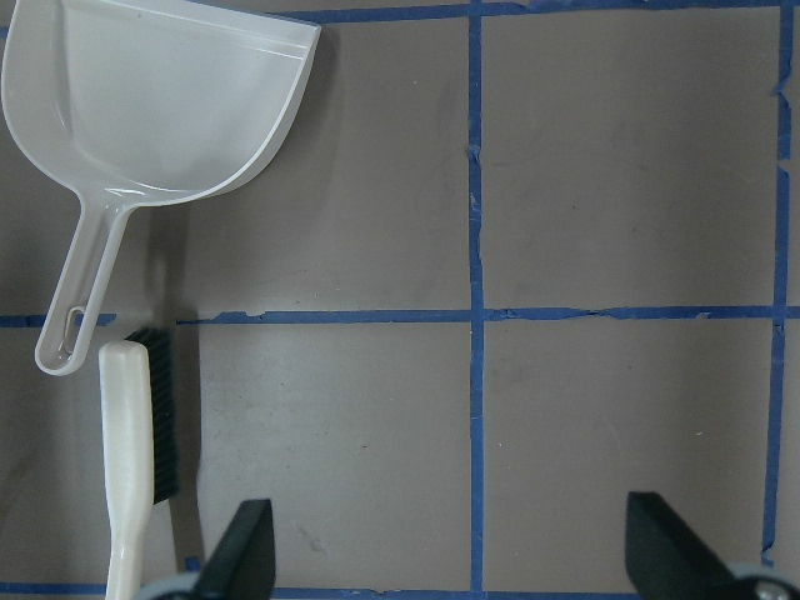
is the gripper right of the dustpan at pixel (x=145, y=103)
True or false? true
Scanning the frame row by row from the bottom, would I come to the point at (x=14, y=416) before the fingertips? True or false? false
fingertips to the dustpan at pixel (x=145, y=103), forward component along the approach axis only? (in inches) 13.0 in
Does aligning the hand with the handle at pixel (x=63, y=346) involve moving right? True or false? false
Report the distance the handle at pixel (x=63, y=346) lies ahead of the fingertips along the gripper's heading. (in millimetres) 245 mm
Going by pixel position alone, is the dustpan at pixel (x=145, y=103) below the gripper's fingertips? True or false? false
